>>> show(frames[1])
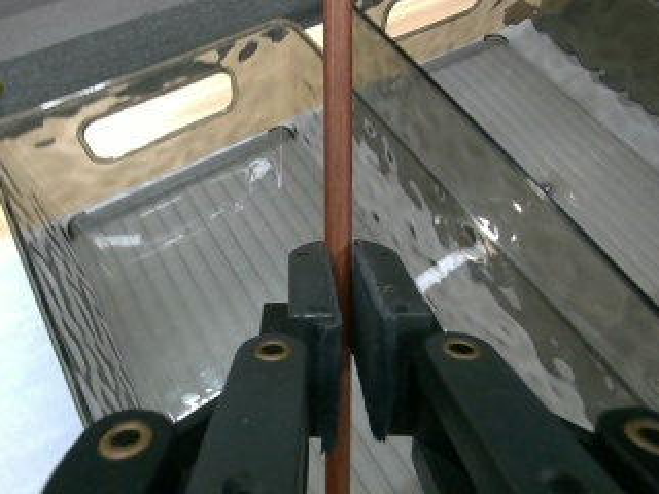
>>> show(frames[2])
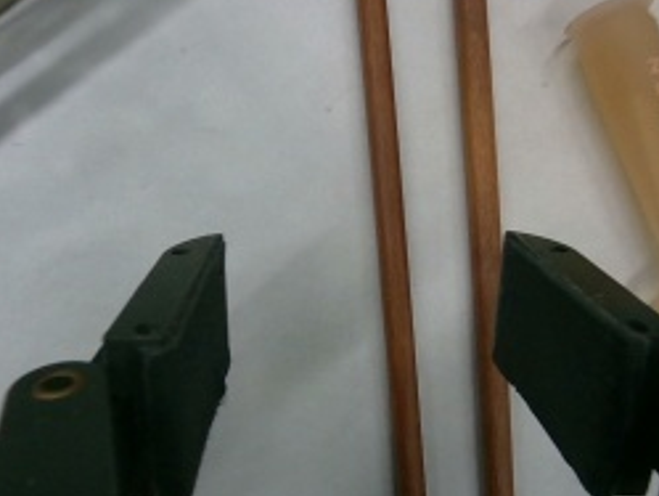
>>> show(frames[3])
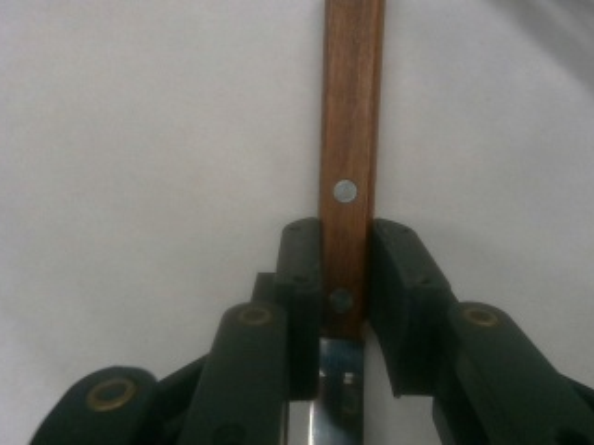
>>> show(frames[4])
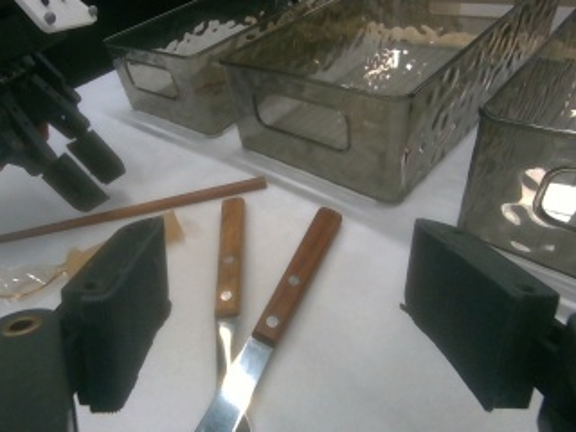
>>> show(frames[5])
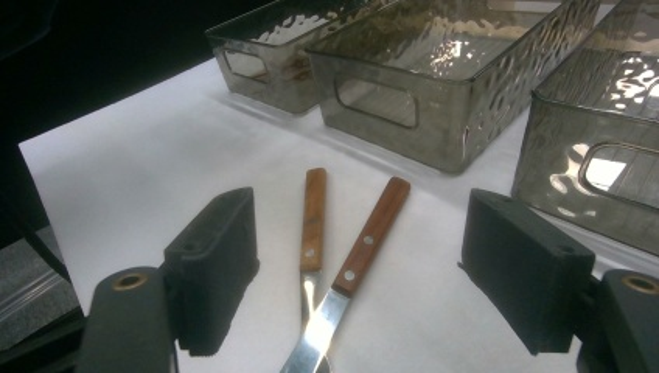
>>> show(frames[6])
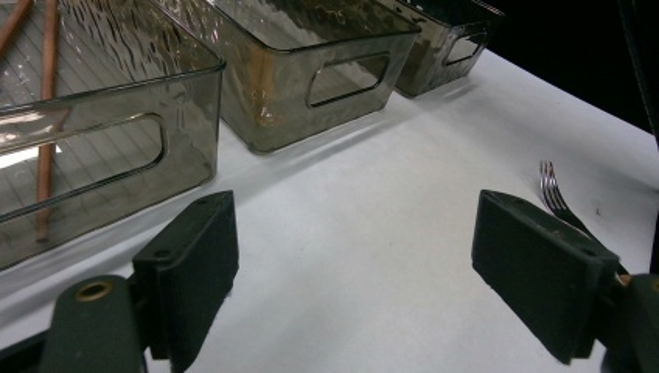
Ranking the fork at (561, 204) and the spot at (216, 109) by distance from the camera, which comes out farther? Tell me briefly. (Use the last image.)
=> It's the fork at (561, 204).
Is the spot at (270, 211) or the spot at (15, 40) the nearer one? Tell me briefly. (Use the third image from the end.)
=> The spot at (15, 40), it seems.
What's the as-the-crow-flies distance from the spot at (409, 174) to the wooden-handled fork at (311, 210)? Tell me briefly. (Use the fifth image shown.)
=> It comes to 3.3 inches.
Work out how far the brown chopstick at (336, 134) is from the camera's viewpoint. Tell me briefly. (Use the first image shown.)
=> 3.6 inches from the camera.
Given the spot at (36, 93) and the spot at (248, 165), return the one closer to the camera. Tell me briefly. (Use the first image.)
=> That's the spot at (248, 165).
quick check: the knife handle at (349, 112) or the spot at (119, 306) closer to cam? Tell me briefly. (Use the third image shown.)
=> The knife handle at (349, 112) is in front.
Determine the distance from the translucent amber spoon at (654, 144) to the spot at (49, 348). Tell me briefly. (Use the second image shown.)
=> Around 5.8 inches.
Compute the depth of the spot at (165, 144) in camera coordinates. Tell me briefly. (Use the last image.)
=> The spot at (165, 144) sits about 6.2 inches away.
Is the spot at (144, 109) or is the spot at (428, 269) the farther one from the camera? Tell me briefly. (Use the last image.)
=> I'd go with the spot at (428, 269).
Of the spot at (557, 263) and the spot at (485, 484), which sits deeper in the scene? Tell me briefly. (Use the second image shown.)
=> the spot at (485, 484)
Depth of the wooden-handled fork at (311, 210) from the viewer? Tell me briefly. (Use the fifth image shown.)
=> 9.3 inches, roughly.
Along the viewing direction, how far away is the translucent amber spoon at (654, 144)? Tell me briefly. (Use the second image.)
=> Around 5.3 inches.
